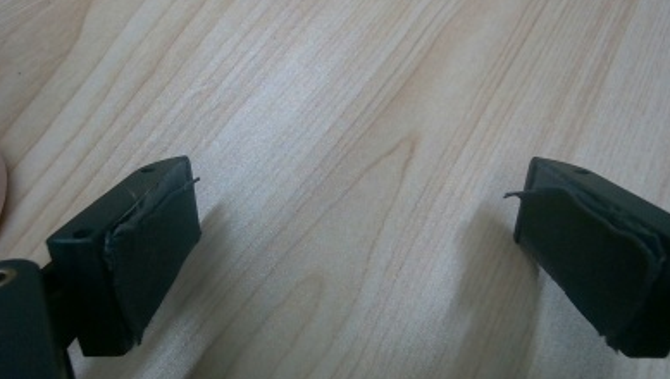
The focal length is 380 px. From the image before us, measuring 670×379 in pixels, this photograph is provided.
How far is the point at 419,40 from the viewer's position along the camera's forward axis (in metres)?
0.13

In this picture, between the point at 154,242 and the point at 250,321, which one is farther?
the point at 250,321

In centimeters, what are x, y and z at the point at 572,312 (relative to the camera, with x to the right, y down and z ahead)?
(5.9, 3.1, 9.4)

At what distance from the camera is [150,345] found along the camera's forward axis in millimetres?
89

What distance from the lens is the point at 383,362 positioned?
0.09m

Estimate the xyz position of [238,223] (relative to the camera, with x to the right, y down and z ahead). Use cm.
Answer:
(-2.6, 0.9, 10.1)

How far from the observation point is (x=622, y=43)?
12.9cm

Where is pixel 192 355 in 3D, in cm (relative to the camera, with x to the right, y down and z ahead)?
(-3.4, 3.9, 8.8)

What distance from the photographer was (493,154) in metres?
0.11

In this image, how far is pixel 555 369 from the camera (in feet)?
0.29

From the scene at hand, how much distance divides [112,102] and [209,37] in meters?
0.04

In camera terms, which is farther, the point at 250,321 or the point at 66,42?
the point at 66,42

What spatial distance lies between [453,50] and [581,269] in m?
0.08

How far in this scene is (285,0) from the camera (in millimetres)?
133

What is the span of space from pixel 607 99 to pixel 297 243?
0.11 metres

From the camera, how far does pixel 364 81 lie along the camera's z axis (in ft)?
0.39

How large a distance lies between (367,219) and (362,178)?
1.2 cm

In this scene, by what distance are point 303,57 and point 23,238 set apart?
0.10m

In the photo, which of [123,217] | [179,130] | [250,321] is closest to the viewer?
[123,217]

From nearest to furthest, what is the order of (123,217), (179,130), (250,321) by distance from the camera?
(123,217) → (250,321) → (179,130)

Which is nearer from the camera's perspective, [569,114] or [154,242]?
[154,242]

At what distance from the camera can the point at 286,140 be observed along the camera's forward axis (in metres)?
0.11

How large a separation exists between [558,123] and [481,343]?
71 mm
